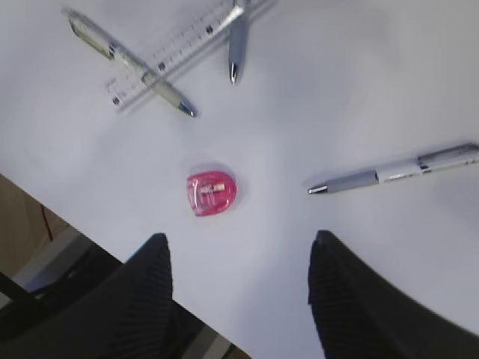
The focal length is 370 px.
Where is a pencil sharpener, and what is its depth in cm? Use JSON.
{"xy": [212, 190], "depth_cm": 30.5}
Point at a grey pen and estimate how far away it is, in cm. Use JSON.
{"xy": [462, 155], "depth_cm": 28.2}
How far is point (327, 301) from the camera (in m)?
0.100
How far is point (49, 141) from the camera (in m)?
0.342
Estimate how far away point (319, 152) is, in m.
0.306
